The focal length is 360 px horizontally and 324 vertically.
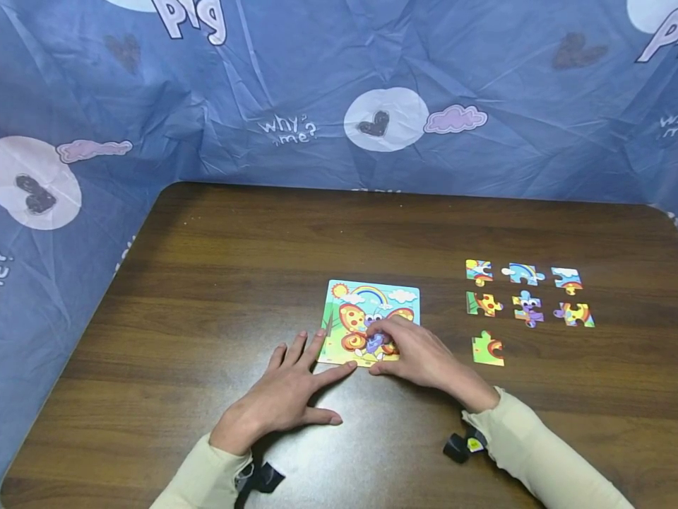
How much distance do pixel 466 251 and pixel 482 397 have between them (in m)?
0.301

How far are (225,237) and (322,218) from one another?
0.181 meters

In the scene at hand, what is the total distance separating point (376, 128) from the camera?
54.4 centimetres

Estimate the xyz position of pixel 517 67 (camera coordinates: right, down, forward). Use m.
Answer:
(0.231, -0.269, 0.457)

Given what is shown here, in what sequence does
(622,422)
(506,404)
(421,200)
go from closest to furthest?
1. (506,404)
2. (622,422)
3. (421,200)

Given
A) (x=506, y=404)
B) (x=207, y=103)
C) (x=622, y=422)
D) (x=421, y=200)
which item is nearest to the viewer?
(x=506, y=404)

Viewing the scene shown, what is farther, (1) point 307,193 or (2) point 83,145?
(1) point 307,193

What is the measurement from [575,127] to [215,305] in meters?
0.620

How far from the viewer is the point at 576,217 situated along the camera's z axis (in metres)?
0.685

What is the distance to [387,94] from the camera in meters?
0.487

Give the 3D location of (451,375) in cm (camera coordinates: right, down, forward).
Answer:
(13.3, 15.8, 41.6)

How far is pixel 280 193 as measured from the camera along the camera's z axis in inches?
28.22

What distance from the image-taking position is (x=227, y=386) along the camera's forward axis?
0.486m

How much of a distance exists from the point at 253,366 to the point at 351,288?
19.6 centimetres

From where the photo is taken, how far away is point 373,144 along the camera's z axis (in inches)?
22.78

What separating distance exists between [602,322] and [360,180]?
18.76 inches

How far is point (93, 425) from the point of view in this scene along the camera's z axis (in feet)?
1.490

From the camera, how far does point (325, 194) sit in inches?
28.08

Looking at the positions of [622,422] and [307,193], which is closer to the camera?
[622,422]

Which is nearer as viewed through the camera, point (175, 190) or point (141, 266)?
point (141, 266)

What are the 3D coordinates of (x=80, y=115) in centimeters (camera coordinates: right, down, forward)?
(-30.4, -18.1, 42.4)

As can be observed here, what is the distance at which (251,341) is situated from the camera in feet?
1.729

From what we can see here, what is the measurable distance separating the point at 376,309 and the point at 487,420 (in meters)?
0.223
